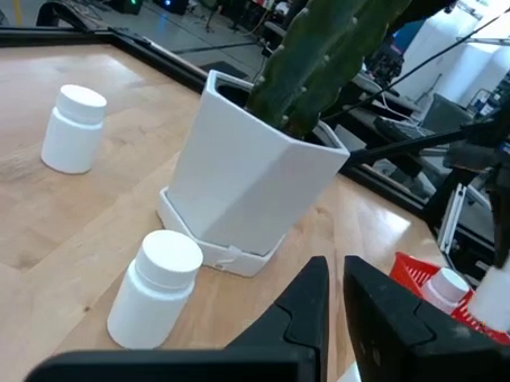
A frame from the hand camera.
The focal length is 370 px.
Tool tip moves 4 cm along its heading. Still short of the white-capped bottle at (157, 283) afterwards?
Yep
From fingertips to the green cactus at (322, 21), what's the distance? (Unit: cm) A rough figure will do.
About 22 cm
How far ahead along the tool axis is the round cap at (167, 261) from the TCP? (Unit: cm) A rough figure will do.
About 8 cm
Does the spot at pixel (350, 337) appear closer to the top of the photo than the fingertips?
Nope
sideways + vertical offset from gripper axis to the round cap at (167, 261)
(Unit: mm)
84 mm to the left and 44 mm down
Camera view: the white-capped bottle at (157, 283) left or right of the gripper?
Left
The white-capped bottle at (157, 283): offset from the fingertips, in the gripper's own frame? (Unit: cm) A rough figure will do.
9 cm to the left, 6 cm down and 8 cm forward
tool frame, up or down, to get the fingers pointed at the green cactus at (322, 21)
Up
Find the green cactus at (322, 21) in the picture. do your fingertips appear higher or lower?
Lower
